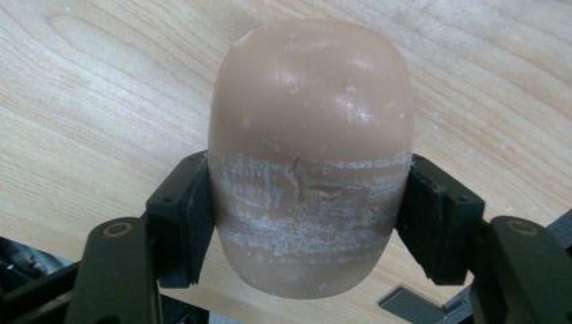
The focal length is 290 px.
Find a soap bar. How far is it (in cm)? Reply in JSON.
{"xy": [308, 154], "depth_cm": 7.0}
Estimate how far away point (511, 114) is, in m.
0.129
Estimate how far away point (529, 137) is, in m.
0.134
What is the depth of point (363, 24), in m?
0.112
